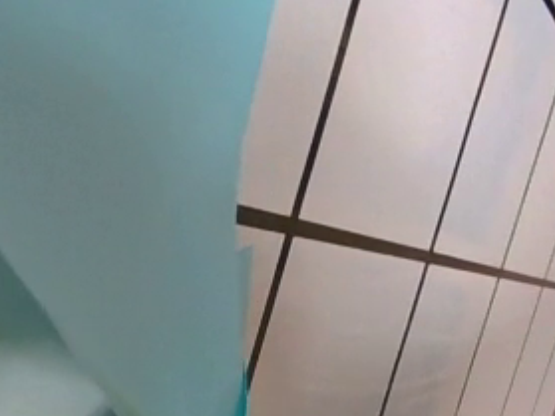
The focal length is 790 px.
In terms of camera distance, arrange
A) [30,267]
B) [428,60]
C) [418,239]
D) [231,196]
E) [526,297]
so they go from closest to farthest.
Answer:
[30,267], [231,196], [428,60], [418,239], [526,297]

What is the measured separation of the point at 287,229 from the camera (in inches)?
6.97

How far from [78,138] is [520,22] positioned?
211 mm

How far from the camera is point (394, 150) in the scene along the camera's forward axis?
0.22m

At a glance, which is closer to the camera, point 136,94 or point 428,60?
point 136,94

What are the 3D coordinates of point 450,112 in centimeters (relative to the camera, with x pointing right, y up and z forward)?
(5.1, 2.8, 24.9)

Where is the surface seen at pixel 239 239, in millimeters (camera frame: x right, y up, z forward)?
(-8, -7, 159)

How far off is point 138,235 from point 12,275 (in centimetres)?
2.6

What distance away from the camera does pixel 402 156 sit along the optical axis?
8.86 inches

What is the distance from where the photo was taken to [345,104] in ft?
0.61

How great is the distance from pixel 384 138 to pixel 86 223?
0.364 feet

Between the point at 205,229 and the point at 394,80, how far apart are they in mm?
82

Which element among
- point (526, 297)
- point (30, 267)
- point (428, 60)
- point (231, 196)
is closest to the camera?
point (30, 267)

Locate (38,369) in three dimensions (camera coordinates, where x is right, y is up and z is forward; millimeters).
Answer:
(-37, -25, 118)

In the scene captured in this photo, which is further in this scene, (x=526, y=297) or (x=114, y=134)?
(x=526, y=297)

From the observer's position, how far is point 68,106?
0.11 metres

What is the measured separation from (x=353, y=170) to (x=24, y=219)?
0.11 m

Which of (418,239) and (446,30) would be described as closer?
(446,30)

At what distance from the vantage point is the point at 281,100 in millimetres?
162

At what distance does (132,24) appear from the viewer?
0.12m

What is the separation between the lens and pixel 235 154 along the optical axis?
150mm

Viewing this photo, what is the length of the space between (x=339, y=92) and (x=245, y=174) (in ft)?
0.13

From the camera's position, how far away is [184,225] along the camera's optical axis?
0.14 metres
